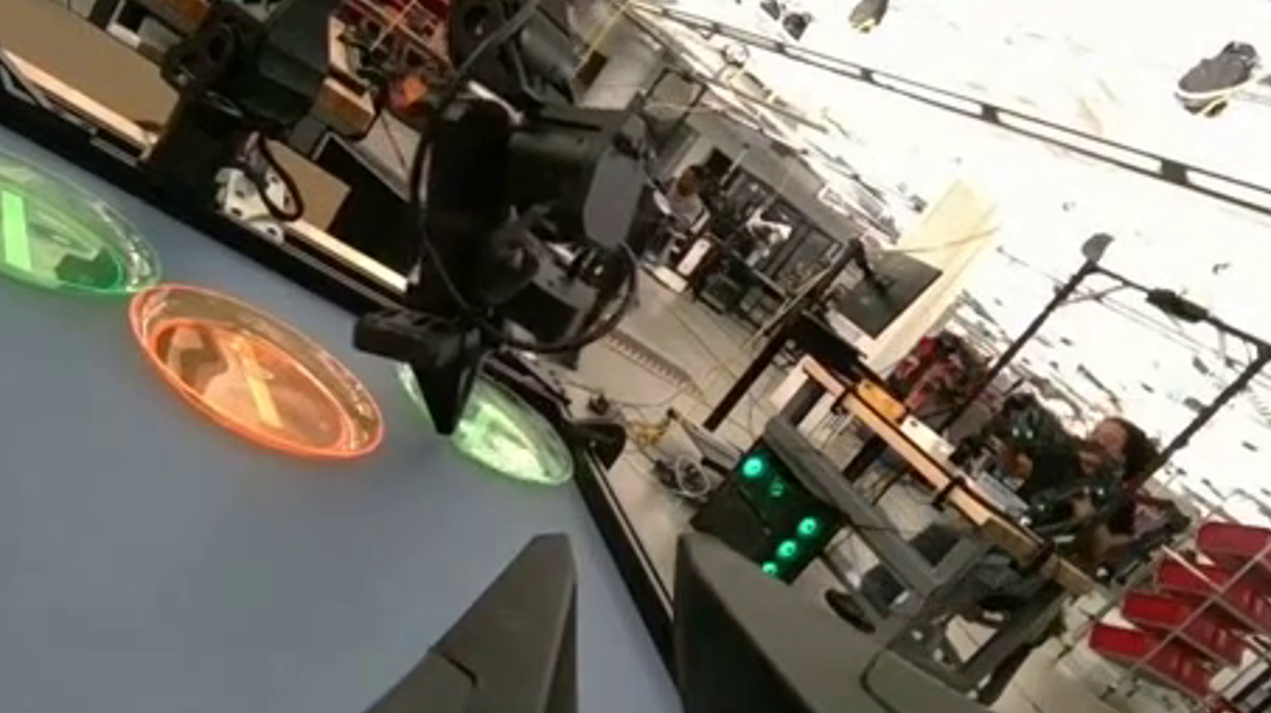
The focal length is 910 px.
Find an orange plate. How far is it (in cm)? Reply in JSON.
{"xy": [242, 366], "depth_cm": 57.2}
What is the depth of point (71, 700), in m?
0.293
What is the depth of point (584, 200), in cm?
50.2
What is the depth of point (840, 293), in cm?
394.9
